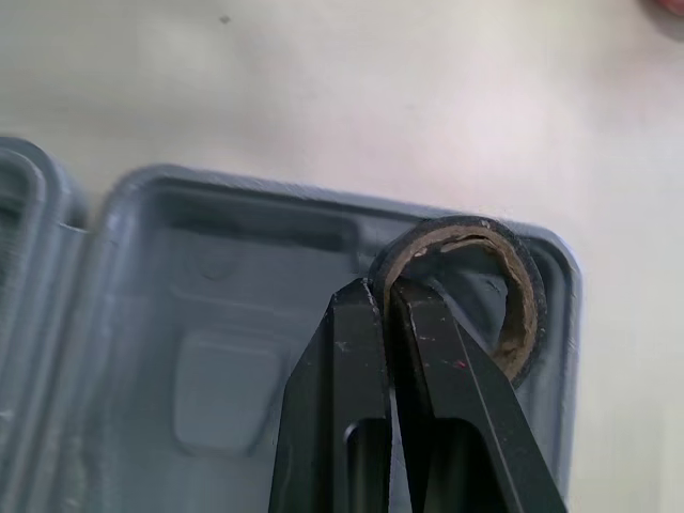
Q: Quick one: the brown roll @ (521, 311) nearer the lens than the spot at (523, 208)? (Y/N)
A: Y
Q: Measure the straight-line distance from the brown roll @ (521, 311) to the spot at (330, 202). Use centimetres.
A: 5.3
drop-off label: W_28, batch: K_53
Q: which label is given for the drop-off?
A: The drop-off label is W_28.
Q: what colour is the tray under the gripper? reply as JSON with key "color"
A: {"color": "grey"}
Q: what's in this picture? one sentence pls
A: A black two-jaw gripper is pinching the edge of a worn ring, dark outside and brown inside, over a grey plastic tray on a pale surface.
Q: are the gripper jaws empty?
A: No, they're holding a ring.
